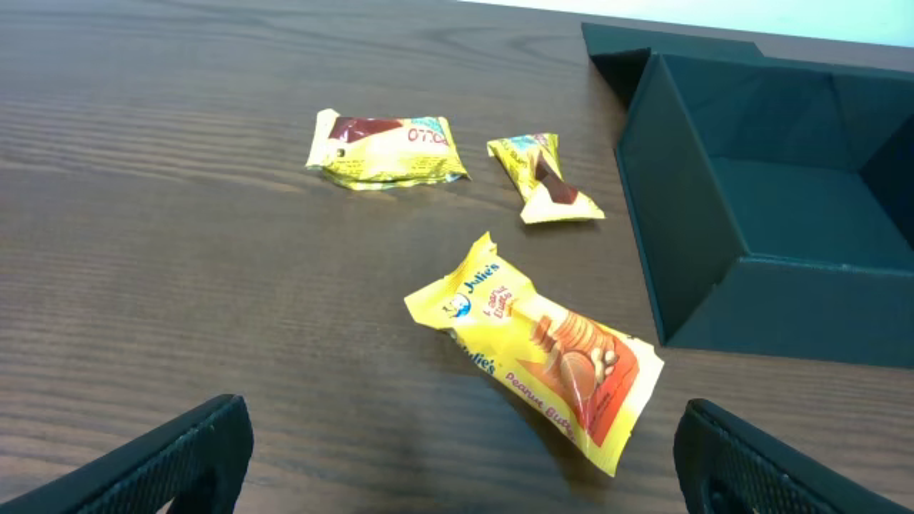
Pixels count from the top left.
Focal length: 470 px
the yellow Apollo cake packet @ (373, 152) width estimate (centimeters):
5
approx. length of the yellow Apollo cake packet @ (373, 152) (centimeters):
10
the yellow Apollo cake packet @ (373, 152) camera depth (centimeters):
30
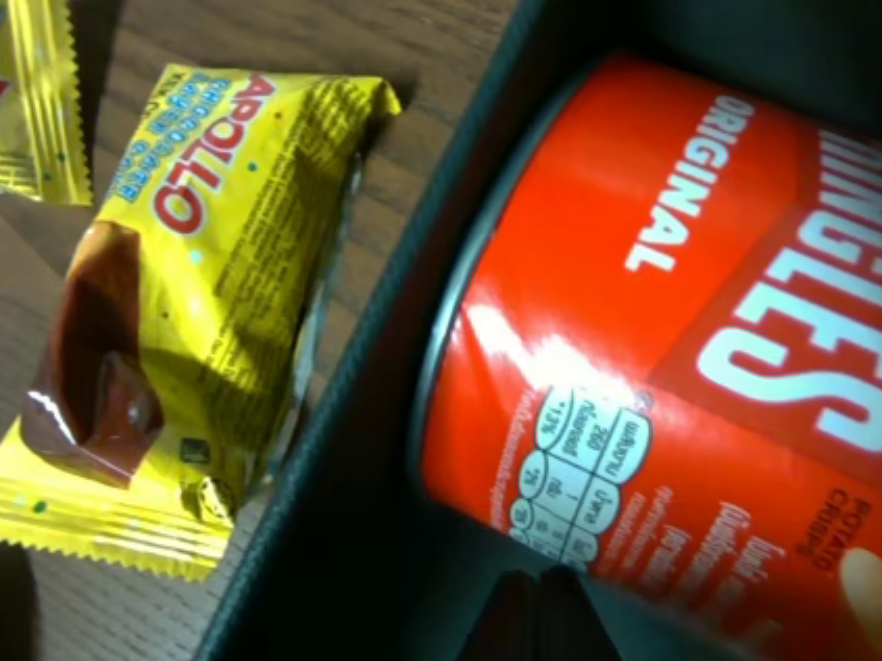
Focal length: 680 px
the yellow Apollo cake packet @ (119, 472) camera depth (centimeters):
12
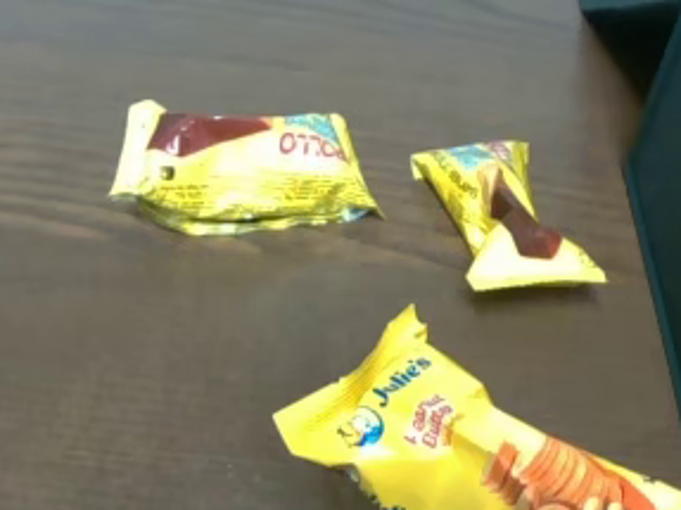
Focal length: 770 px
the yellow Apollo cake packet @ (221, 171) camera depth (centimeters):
30
